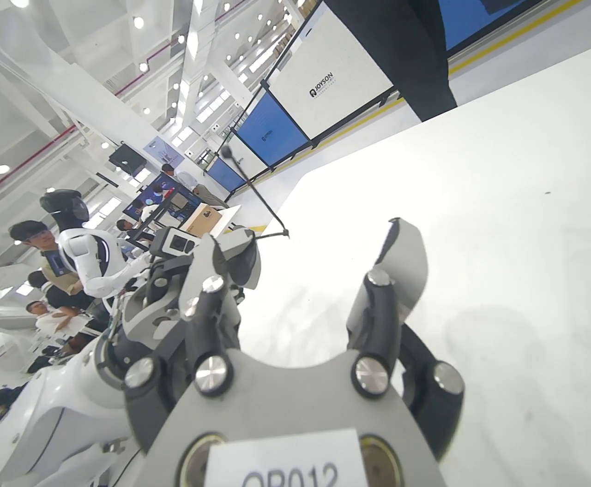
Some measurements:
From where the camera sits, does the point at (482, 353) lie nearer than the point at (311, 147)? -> Yes
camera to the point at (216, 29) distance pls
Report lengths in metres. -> 4.17
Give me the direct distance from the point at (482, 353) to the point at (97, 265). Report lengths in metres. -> 1.71
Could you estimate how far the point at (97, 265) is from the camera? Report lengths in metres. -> 1.21
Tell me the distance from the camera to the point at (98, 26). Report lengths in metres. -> 3.21
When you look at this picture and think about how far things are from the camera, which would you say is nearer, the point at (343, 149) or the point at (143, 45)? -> point at (343, 149)
